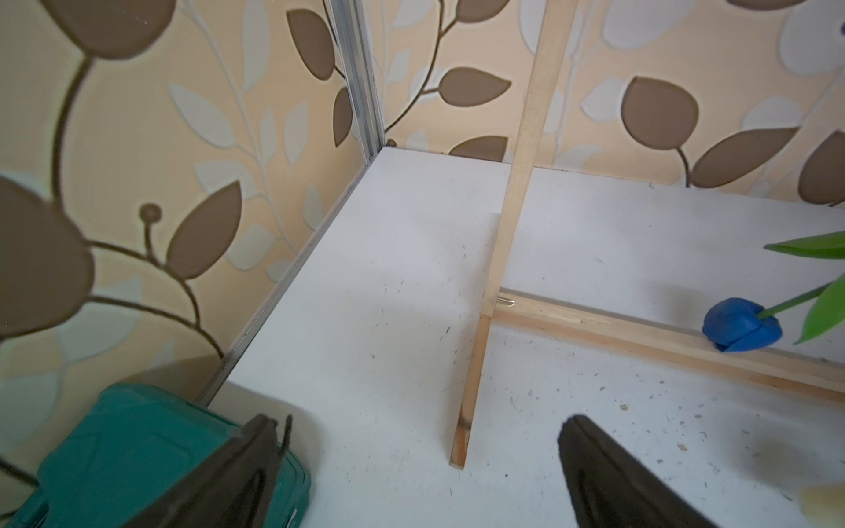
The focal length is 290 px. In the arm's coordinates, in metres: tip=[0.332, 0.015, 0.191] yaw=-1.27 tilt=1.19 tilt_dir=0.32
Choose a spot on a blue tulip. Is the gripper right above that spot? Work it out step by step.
Blue tulip: at (735, 328)
Going straight down, the gripper lands at: (430, 493)
Gap right in the image ≈ 0.239 m
Gap up in the image ≈ 0.090 m
Image right, in the arm's axes = (cos(yaw), sin(yaw)) = (cos(-1.27), sin(-1.27)) = (0.296, -0.955)
Image up, in the arm's axes = (-sin(yaw), cos(yaw)) = (0.955, 0.296)
Move = gap right · image right + gap up · image up = 0.239 · (0.296, -0.955) + 0.090 · (0.955, 0.296) = (0.157, -0.202) m
Target = tip + move = (0.332, 0.015) + (0.157, -0.202) = (0.489, -0.187) m
Distance to move = √(0.157² + (-0.202)²) = 0.256 m
Lined up (within 0.02 m)? 0.256 ≥ 0.02, so no
